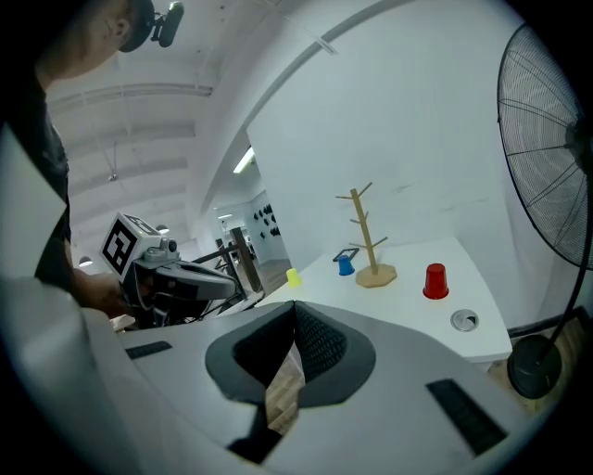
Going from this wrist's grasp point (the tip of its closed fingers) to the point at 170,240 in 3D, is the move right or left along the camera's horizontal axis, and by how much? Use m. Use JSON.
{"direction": "left", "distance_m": 0.199}

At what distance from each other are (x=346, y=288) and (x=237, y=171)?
405.4 centimetres

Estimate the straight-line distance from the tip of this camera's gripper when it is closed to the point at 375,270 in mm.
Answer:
498

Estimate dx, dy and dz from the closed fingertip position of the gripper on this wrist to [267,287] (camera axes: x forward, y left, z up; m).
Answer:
(2.789, 0.618, -1.055)

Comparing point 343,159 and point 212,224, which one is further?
point 212,224

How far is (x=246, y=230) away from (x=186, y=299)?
16.928 feet

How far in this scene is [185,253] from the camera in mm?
4258

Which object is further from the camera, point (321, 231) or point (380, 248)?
point (321, 231)

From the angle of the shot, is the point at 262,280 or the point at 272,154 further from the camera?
the point at 262,280

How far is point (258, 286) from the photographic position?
90.98 inches

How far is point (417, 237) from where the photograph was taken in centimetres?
58.1

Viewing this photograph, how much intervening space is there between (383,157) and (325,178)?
1.179ft

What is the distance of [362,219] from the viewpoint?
467mm

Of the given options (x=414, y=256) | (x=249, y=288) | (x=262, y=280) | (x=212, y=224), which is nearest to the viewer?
(x=414, y=256)

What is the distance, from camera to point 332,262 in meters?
0.81

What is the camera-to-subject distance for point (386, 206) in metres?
0.65

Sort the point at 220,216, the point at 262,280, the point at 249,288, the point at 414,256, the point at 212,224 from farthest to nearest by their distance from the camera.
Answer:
the point at 220,216 > the point at 212,224 > the point at 262,280 > the point at 249,288 > the point at 414,256

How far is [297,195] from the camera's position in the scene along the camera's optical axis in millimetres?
1028

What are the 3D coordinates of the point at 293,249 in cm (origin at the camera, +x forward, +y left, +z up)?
(124.0, 2.6, -11.7)

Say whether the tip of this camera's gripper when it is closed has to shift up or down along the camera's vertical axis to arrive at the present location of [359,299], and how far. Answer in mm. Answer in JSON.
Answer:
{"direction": "down", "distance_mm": 155}

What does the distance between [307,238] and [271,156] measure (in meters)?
0.76

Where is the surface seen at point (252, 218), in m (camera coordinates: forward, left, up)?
(5.034, 1.621, 0.650)

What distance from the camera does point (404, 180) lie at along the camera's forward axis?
554 mm

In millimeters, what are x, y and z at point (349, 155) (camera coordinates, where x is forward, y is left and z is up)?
(694, -301, 452)

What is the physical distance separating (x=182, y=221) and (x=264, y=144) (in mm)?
4980

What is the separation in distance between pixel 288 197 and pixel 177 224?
5.24 m

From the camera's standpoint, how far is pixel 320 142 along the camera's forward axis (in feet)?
2.55
